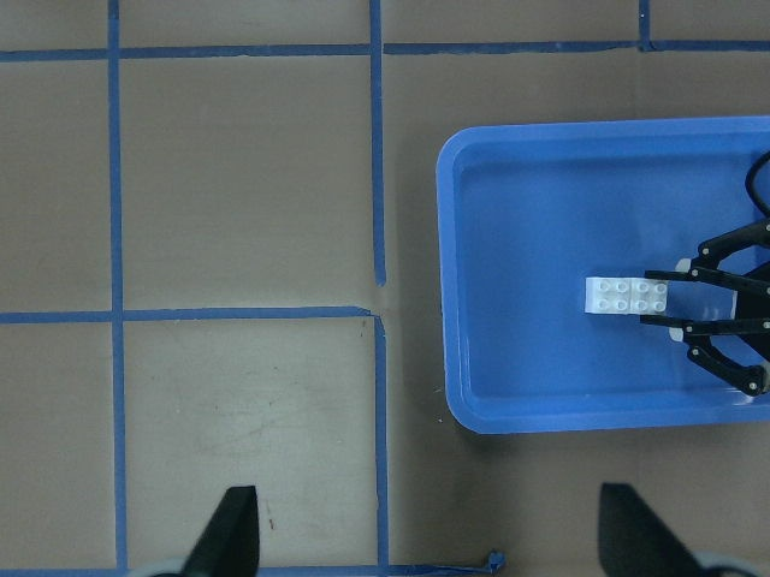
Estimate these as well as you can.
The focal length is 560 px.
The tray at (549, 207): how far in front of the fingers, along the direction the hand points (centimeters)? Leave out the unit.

36.5

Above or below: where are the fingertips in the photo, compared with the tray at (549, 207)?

below

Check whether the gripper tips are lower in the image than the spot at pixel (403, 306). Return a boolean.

true

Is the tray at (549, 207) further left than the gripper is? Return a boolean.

false

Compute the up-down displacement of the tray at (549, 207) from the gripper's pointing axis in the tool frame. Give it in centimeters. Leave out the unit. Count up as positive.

9.4

